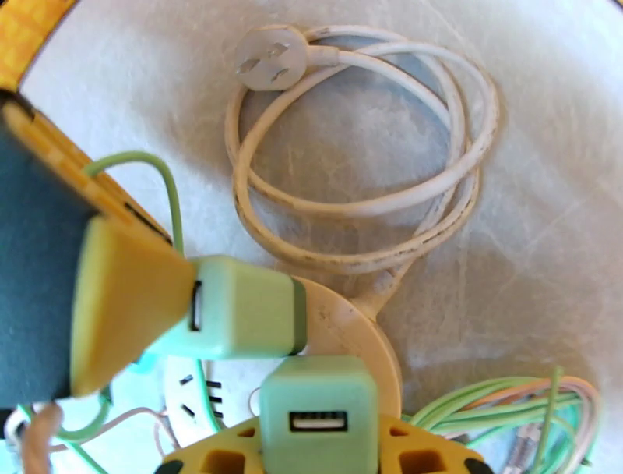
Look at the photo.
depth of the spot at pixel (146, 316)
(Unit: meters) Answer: 0.059 meters
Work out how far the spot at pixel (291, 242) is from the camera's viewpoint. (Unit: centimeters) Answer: 15.1 centimeters
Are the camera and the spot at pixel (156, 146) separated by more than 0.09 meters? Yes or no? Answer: yes
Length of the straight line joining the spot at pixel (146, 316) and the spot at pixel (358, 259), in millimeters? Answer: 94 millimeters
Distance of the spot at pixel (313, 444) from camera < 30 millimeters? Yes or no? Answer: no
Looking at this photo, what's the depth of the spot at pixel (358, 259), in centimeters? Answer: 13.7 centimeters
